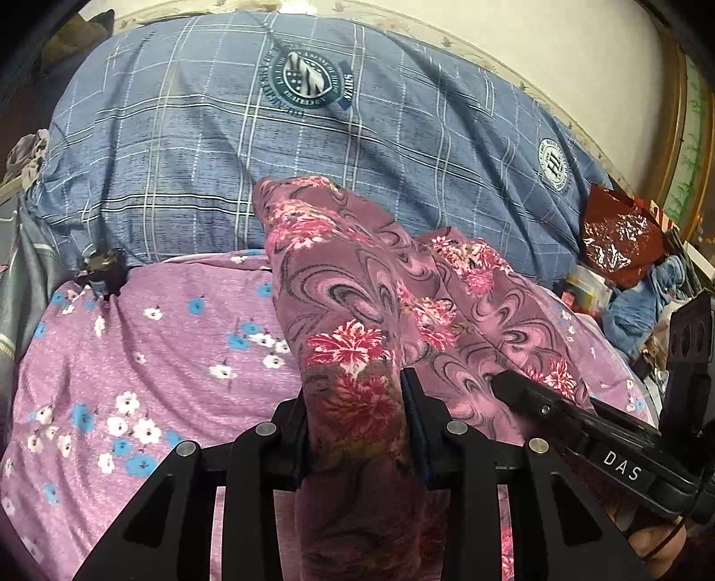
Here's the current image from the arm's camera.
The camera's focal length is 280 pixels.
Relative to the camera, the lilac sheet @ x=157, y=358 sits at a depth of 0.193m.
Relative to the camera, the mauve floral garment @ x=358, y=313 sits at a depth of 0.106m.
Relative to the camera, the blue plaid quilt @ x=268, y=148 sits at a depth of 0.298m.
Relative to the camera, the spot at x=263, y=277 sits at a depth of 0.315m.
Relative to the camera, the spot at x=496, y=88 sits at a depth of 0.358m.
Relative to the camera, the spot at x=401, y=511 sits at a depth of 0.076m.
